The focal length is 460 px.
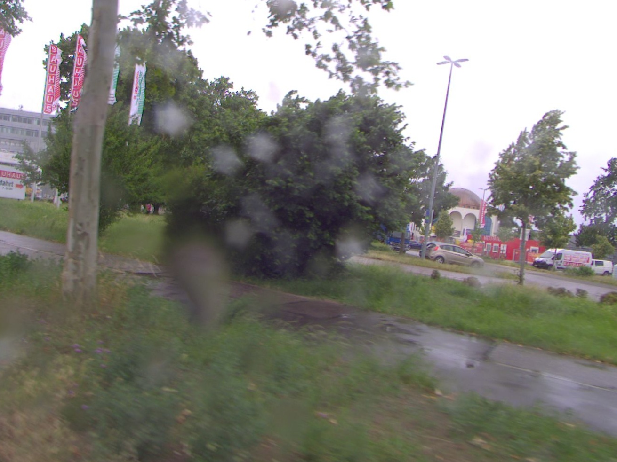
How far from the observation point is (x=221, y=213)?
11.8m

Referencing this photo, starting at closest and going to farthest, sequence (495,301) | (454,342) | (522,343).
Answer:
1. (454,342)
2. (522,343)
3. (495,301)

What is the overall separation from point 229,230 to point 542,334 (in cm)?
799

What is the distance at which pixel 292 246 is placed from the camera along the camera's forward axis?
36.1 feet

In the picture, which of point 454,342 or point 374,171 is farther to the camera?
point 374,171

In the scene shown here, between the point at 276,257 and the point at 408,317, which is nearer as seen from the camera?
the point at 408,317

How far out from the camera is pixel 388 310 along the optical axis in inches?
386

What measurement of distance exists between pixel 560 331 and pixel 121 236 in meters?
15.6

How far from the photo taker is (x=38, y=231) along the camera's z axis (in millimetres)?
16542

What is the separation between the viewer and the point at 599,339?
9.25 meters

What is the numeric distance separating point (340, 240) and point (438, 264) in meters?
18.1

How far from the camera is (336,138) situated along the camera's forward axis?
395 inches

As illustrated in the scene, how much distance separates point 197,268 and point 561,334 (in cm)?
865

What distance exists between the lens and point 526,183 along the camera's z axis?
16142mm

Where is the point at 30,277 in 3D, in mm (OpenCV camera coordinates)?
(-4065, 652, 6645)

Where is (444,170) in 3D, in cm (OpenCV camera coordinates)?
(962, -414, 3347)

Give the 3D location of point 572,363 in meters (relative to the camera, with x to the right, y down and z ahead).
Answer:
(4.34, 2.09, 7.75)

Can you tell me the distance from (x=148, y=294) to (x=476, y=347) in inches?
201

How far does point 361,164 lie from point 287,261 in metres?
3.04

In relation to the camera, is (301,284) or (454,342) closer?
(454,342)

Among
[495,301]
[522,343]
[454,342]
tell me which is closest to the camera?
[454,342]

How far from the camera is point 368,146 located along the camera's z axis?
1135 centimetres

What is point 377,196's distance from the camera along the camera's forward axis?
39.6 feet
